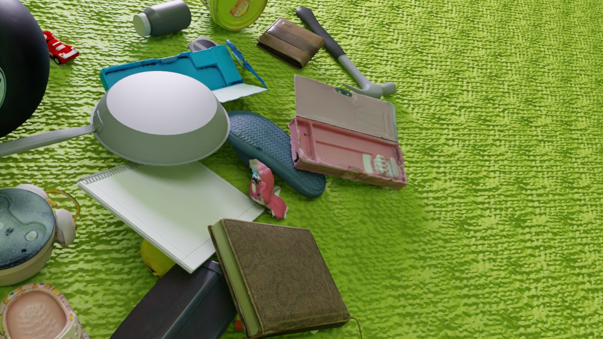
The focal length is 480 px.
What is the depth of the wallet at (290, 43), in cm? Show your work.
Opposite edges: (267, 29), (314, 55)
Real size across the line of sight: about 11.5 cm
Size in pixels = sqrt((314 - 267)^2 + (55 - 29)^2) = 54 px
Distance from the camera = focal length * real size / size in pixels = 480 * 11.5 / 54 = 102.2 cm
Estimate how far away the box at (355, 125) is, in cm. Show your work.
Opposite edges: (288, 126), (401, 149)
Real size across the line of sight: about 20.4 cm
Size in pixels = sqrt((401 - 288)^2 + (149 - 126)^2) = 115 px
Distance from the camera = focal length * real size / size in pixels = 480 * 20.4 / 115 = 85.1 cm
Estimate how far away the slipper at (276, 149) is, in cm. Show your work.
Opposite edges: (230, 127), (325, 178)
Real size across the line of sight: about 18.2 cm
Size in pixels = sqrt((325 - 230)^2 + (178 - 127)^2) = 108 px
Distance from the camera = focal length * real size / size in pixels = 480 * 18.2 / 108 = 80.9 cm
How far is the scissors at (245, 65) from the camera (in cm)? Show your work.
Opposite edges: (225, 40), (265, 88)
Real size across the line of sight: about 12.1 cm
Size in pixels = sqrt((265 - 225)^2 + (88 - 40)^2) = 62 px
Distance from the camera = focal length * real size / size in pixels = 480 * 12.1 / 62 = 93.7 cm
